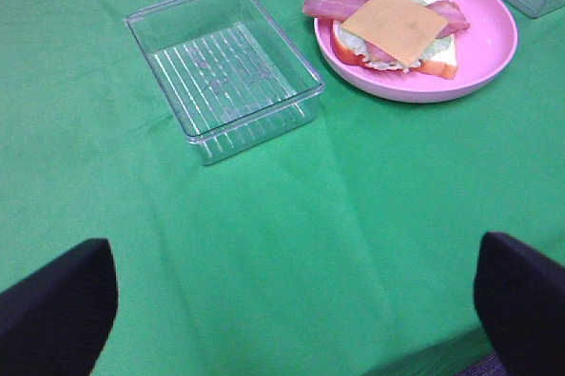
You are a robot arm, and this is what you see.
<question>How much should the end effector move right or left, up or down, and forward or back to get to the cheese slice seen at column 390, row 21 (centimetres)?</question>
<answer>Right: 11 cm, up: 2 cm and forward: 40 cm</answer>
